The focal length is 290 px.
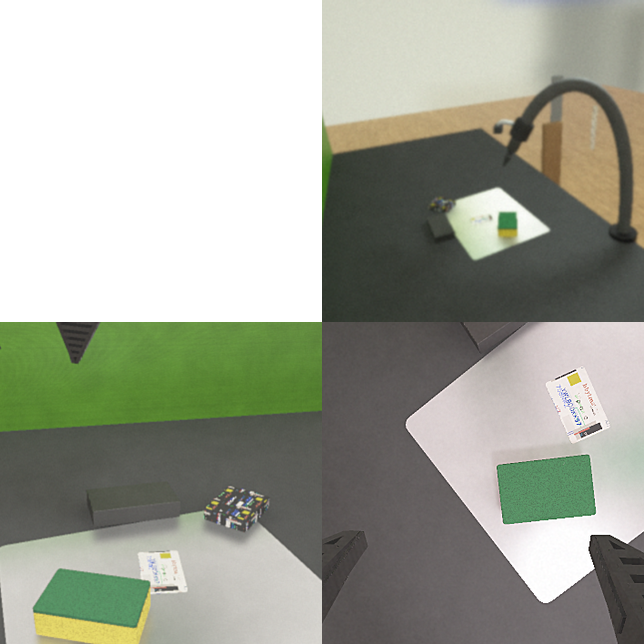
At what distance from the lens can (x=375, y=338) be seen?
393 millimetres

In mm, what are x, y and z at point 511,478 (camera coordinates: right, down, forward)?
(35, -5, 335)

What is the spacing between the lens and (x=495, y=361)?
0.370 metres

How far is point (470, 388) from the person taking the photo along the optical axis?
0.376m

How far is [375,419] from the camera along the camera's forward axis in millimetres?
396

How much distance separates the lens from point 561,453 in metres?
0.361

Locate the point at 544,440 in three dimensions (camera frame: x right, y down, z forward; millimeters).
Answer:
(80, -55, 364)

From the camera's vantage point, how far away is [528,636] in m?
0.374

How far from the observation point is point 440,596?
38.9 centimetres

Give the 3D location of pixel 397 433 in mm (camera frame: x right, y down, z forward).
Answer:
(-112, -66, 392)

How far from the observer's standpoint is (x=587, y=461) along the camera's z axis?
1.055 ft

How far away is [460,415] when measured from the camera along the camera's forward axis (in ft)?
1.242
